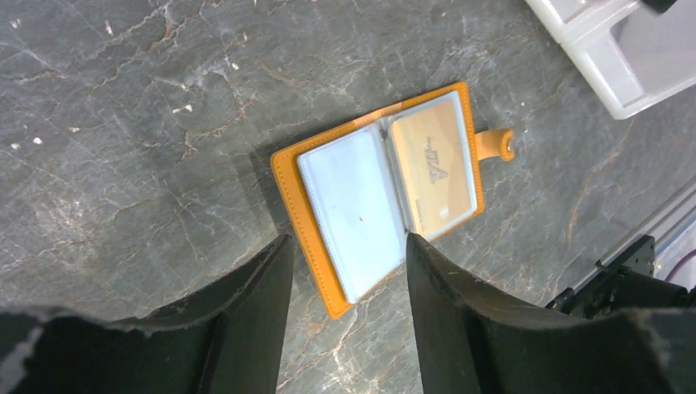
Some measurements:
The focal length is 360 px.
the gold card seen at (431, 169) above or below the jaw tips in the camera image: above
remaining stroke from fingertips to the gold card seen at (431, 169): 0.09 meters
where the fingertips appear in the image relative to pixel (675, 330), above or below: above
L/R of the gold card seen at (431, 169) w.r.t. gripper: right
